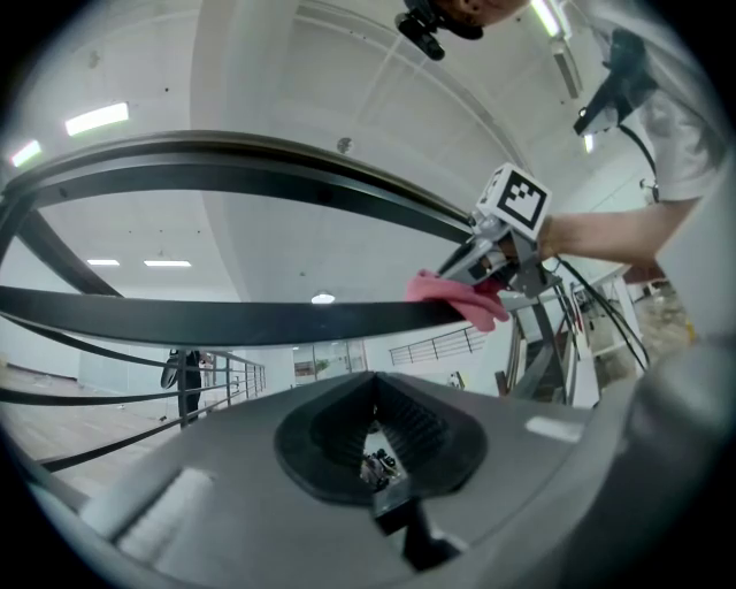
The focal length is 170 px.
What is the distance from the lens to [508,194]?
0.150 m

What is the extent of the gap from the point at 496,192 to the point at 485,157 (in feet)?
11.552

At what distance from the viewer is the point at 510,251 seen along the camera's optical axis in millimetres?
178

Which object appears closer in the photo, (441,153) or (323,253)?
(441,153)

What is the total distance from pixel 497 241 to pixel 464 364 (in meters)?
5.908

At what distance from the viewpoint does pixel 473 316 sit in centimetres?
21.4

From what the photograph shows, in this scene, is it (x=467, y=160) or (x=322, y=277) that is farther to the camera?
(x=322, y=277)

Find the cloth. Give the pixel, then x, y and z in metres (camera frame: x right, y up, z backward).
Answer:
(460, 298), at (0.125, -0.018, -0.216)

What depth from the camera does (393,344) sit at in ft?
24.837

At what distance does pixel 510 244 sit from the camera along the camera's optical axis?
0.172 m

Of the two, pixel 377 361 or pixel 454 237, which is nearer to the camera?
pixel 454 237

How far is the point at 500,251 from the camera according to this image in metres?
0.185

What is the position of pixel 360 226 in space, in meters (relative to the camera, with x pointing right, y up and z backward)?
(-0.126, 1.059, -2.989)

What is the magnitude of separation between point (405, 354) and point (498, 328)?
4453mm

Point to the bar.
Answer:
[229, 322]

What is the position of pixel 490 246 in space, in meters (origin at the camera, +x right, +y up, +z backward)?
(0.152, 0.048, -0.186)

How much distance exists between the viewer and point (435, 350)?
573.7 centimetres

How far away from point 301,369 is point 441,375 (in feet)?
16.878

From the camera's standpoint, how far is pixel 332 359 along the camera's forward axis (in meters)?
6.902
